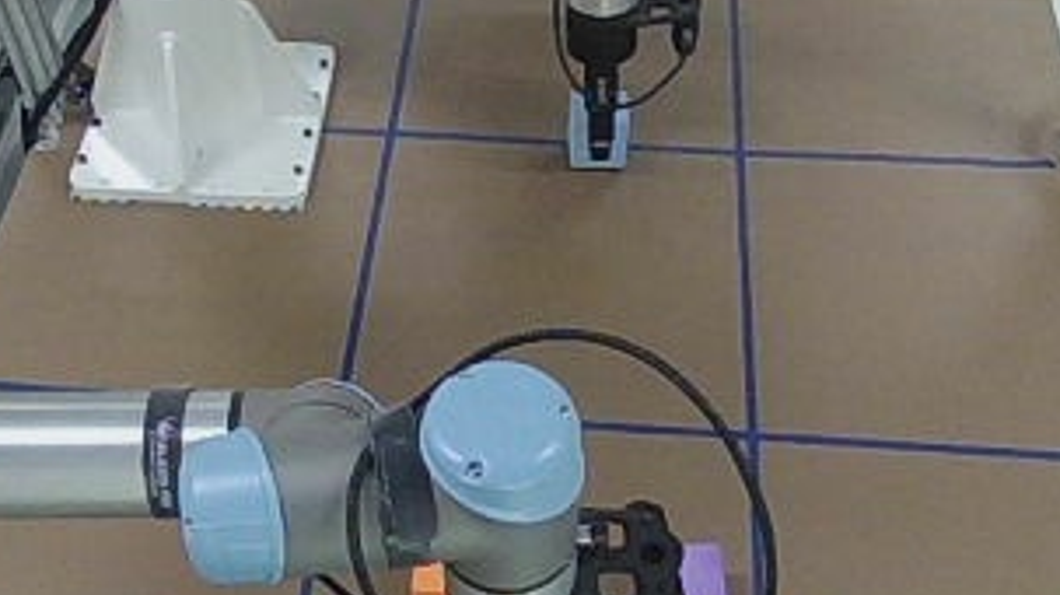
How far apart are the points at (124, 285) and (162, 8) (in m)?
0.28
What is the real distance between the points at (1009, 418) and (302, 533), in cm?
86.7
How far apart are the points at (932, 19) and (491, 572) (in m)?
1.24
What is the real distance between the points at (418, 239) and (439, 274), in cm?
5.8
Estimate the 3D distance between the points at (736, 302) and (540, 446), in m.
0.79
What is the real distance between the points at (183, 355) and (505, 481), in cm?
77.8
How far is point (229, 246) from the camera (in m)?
1.37
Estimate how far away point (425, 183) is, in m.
1.43
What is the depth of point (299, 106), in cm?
145.5
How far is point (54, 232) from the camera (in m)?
1.39
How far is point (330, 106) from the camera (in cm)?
149.3
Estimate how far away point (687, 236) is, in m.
1.39
